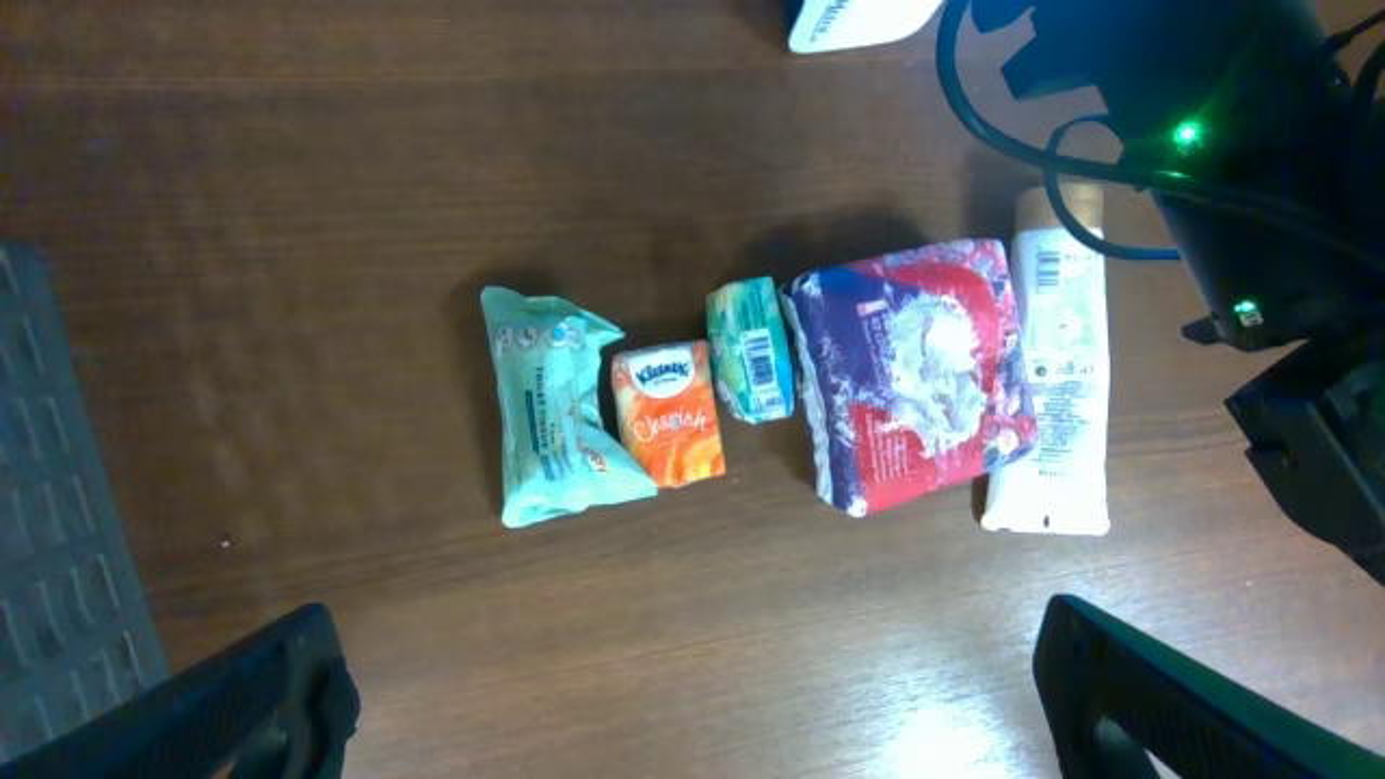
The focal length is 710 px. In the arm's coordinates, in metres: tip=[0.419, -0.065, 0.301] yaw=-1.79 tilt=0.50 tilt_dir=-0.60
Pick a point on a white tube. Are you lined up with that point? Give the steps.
White tube: at (1046, 496)
Going straight down, the gripper lands at: (587, 459)
Error right in the image ≈ 0.282 m
Error up in the image ≈ -0.028 m
Image right, in the arm's axes = (cos(yaw), sin(yaw)) = (cos(-1.79), sin(-1.79)) = (-0.217, -0.976)
Image up, in the arm's axes = (-sin(yaw), cos(yaw)) = (0.976, -0.217)
Move = error right × image right + error up × image up = 0.282 × (-0.217, -0.976) + (-0.028) × (0.976, -0.217) = (-0.089, -0.269) m
New position = tip + move = (0.419, -0.065) + (-0.089, -0.269) = (0.330, -0.334) m
Length of the move = √((-0.089)² + (-0.269)²) = 0.283 m
Lined up (within 0.02 m)? 0.283 ≥ 0.02, so no
